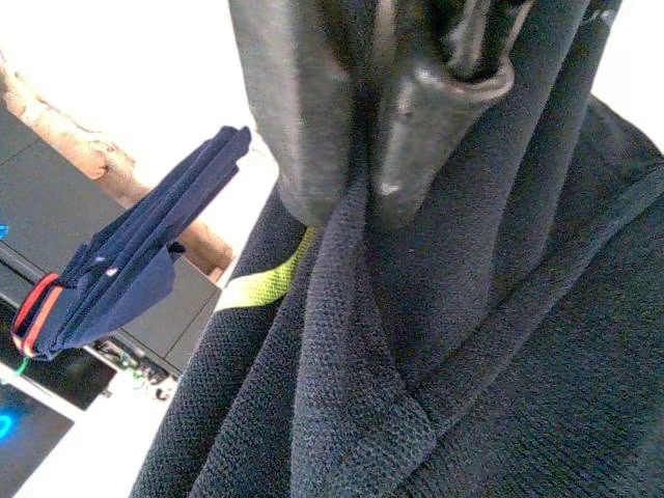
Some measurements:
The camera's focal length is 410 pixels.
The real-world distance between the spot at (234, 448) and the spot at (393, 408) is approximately 3.1 cm.
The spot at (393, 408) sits 6.7 cm from the camera.
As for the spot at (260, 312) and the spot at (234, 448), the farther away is the spot at (260, 312).
